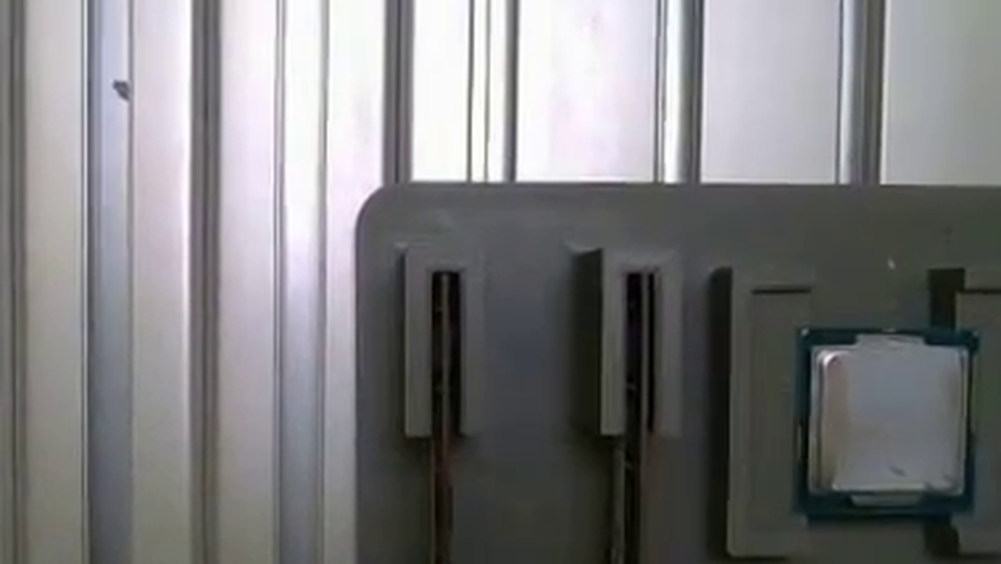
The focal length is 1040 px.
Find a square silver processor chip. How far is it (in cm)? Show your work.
Location: (889, 394)
Edges: (887, 336), (887, 502)
Span in the image = 502 − 336 = 166 px
Physical span ≈ 3.3 cm
Distance from the camera = focal length × physical span ÷ span in the image = 1040 × 3.3 ÷ 166 = 20.7 cm
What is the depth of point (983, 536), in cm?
20.7
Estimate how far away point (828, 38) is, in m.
0.219
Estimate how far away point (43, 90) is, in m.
0.213
